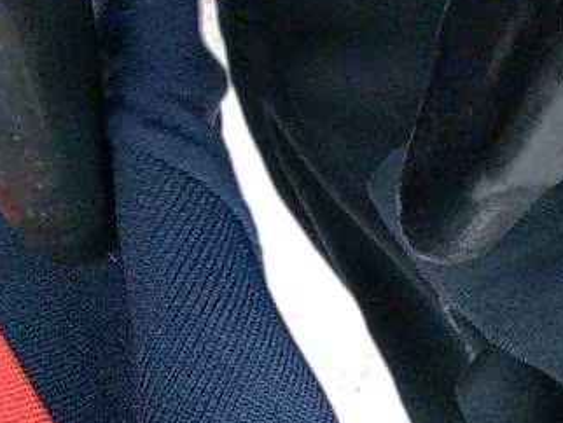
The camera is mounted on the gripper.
1. Length of the straight line joining point (313, 395) and point (0, 280) (inches)? Digits only.
2
2. What distance separates point (313, 395) from the camera (inches)? Digits only.
3
3. Compared with point (0, 280), is point (420, 133) farther from the camera?
No
